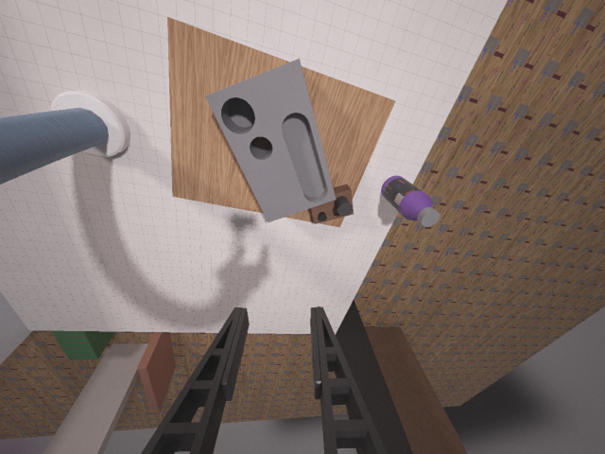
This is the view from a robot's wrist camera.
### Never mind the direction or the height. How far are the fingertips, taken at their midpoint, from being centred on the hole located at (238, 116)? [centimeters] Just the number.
7.6

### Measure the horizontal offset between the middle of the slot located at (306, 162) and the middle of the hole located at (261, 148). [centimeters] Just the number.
7.2

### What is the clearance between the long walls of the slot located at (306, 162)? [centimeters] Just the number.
4.1

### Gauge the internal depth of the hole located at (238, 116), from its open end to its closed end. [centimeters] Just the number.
6.0

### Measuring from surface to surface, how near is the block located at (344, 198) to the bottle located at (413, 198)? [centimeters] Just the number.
7.0

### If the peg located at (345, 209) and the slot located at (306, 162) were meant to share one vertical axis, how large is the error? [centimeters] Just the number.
12.2

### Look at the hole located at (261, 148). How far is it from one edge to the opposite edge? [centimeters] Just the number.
3.4

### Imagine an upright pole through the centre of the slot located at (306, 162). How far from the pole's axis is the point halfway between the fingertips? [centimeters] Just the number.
5.1

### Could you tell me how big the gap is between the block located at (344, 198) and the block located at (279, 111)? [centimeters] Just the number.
0.6

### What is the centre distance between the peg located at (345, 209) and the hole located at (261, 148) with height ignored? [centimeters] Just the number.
18.7

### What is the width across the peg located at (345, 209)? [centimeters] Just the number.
2.9

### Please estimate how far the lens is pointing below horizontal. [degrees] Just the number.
56

